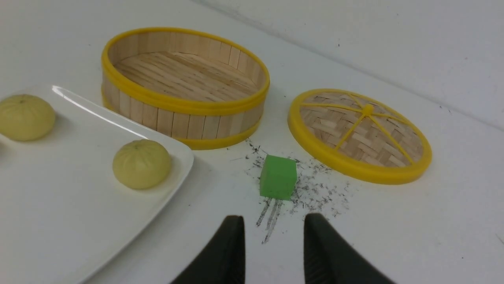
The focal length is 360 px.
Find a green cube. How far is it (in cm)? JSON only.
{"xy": [278, 176], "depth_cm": 38.9}
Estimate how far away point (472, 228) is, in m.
0.438
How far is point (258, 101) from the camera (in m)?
0.459
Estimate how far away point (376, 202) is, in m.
0.438
